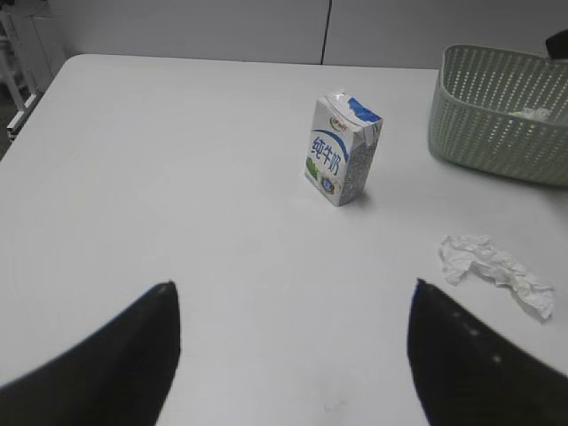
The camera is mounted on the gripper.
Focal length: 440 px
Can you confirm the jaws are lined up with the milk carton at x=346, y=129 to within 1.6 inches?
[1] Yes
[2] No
2
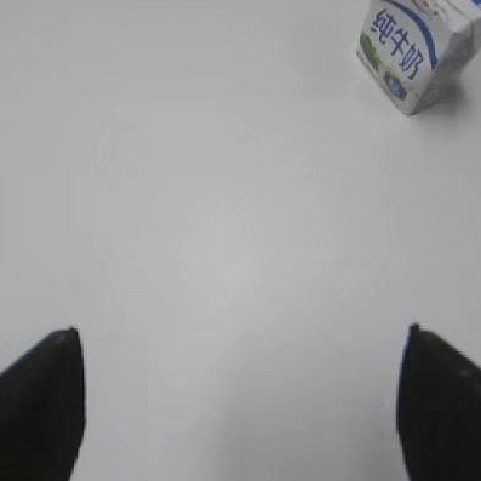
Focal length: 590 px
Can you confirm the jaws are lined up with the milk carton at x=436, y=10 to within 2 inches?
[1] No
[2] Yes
1
